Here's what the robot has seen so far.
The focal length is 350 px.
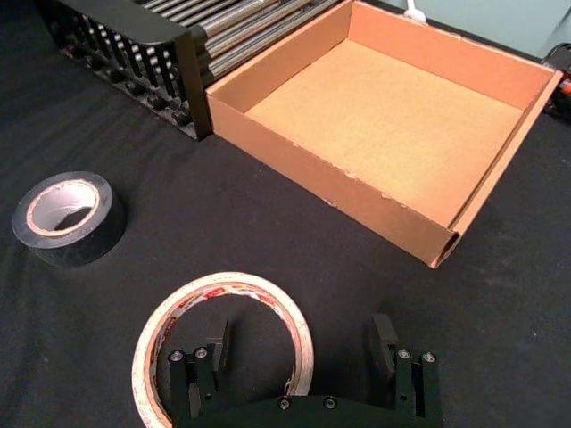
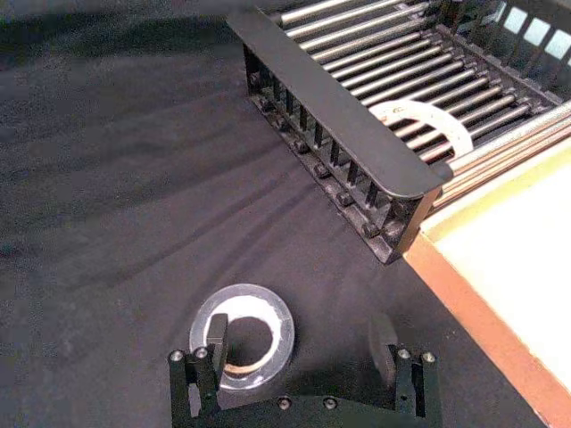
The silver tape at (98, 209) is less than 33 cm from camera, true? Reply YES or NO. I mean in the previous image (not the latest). YES
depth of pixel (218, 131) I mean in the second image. Pixel (218, 131) sits about 33.0 cm away.
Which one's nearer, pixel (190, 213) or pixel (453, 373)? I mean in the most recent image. Pixel (453, 373) is nearer.
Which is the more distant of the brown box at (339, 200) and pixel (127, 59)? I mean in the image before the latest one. Looks like pixel (127, 59).
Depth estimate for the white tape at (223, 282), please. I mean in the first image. 20.9 cm.
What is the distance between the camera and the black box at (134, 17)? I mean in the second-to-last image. 22.6 cm, roughly.
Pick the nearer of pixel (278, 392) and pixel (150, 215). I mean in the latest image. Pixel (278, 392) is nearer.
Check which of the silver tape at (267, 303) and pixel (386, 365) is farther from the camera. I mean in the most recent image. The silver tape at (267, 303) sits farther back.
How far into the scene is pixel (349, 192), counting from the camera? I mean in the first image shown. The camera is 22.5 cm from pixel (349, 192).
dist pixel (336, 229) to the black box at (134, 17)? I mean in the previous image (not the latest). Around 19.2 cm, point to point.
